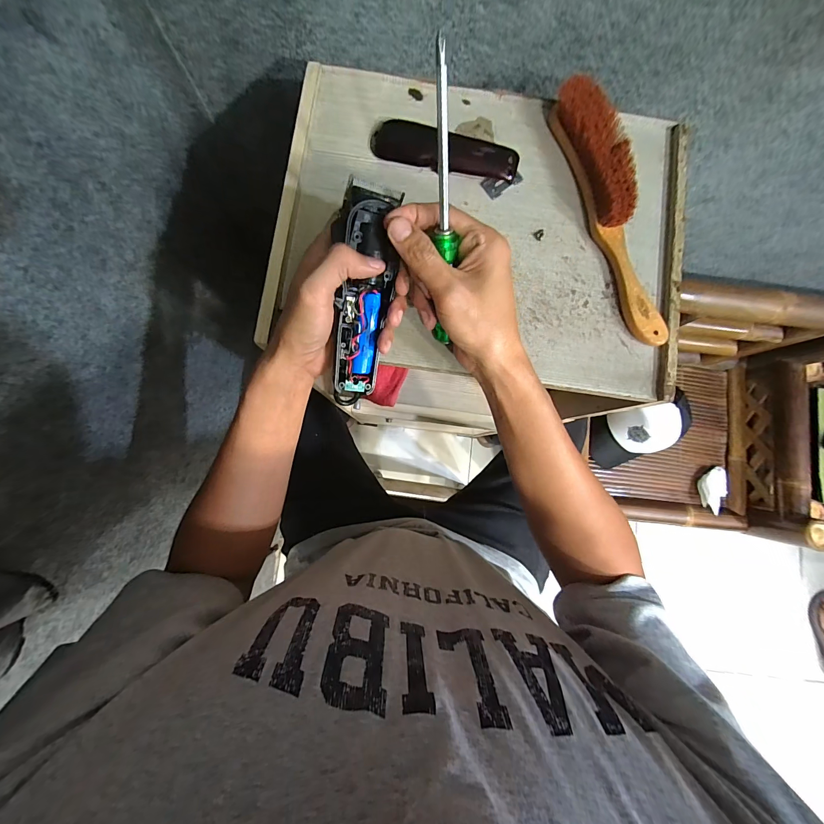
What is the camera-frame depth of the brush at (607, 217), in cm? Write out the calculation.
Edges: (568, 78), (667, 340)
True span across the line of sight ≈ 27.2 cm
Apparent span = sqrt((667 - 568)^2 + (340 - 78)^2) = 280 px
Focal length ≈ 350 px
Distance = focal length * true span / apparent span = 350 * 27.2 / 280 = 34.0 cm
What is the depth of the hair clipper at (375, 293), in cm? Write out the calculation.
Edges: (353, 177), (344, 405)
True span across the line of sight ≈ 18.7 cm
Apparent span = sqrt((353 - 344)^2 + (405 - 177)^2) = 228 px
Distance = focal length * true span / apparent span = 350 * 18.7 / 228 = 28.7 cm
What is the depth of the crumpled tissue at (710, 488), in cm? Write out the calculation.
Edges: (713, 467), (716, 516)
True span across the line of sight ≈ 12.8 cm
Apparent span = sqrt((716 - 713)^2 + (516 - 467)^2) = 49 px
Distance = focal length * true span / apparent span = 350 * 12.8 / 49 = 91.4 cm
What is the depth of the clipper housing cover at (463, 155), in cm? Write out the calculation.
Edges: (371, 135), (518, 167)
True span across the line of sight ≈ 15.0 cm
Apparent span = sqrt((518 - 371)^2 + (167 - 135)^2) = 150 px
Distance = focal length * true span / apparent span = 350 * 15.0 / 150 = 35.0 cm
